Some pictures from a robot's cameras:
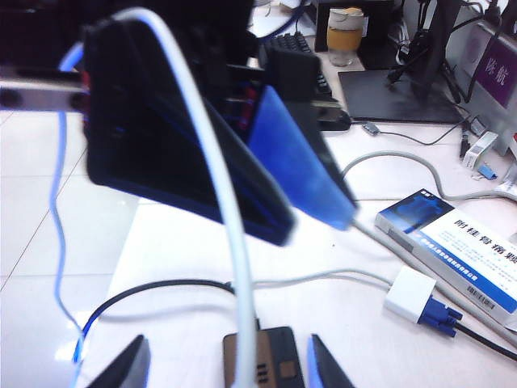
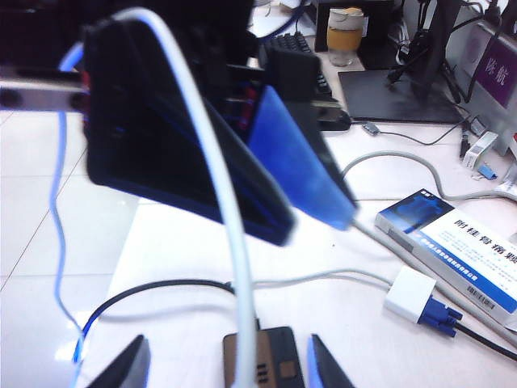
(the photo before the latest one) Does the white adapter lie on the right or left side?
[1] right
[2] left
[1]
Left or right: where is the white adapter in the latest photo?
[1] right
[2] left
[1]
